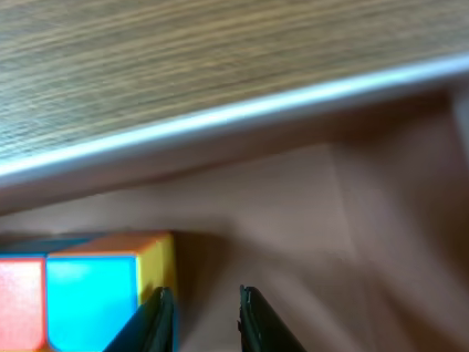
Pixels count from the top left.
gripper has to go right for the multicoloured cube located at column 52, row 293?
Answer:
No
